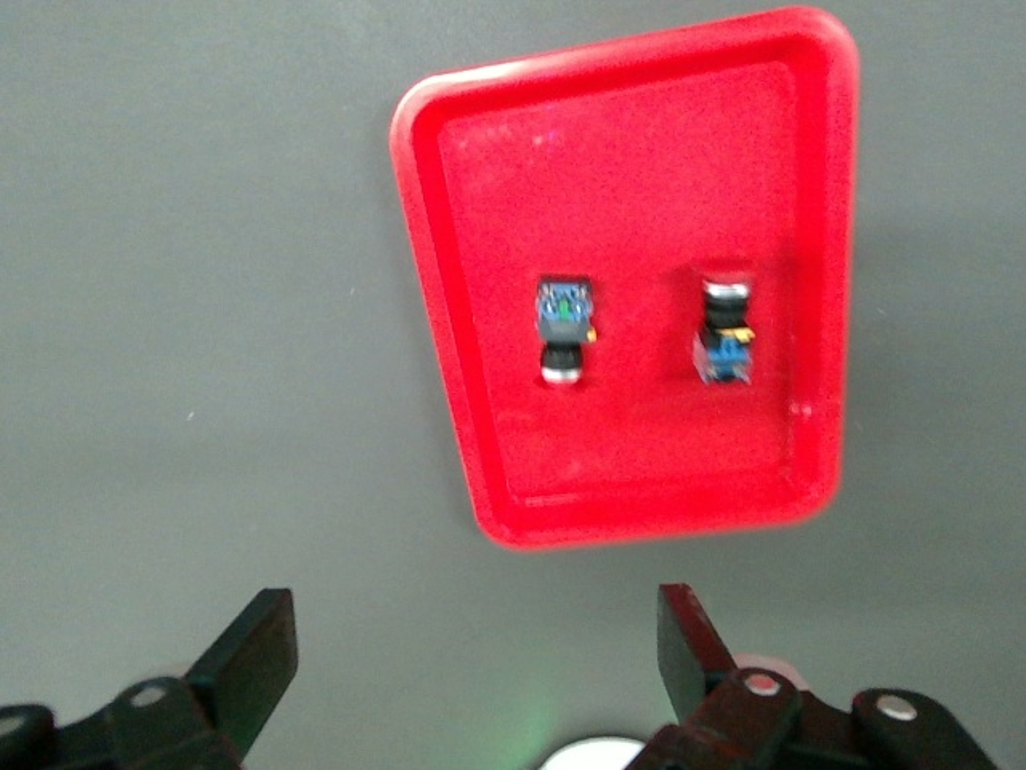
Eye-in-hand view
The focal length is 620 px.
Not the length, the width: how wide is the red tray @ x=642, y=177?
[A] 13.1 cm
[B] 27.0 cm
B
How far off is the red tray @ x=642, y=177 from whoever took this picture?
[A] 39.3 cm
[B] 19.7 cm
A
